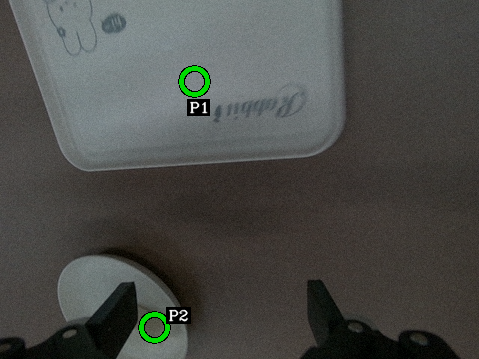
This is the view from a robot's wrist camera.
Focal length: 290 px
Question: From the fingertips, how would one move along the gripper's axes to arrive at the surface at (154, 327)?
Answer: Left 10.2 cm / down 15.8 cm / forward 19.9 cm.

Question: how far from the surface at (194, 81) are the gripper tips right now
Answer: 18.5 cm.

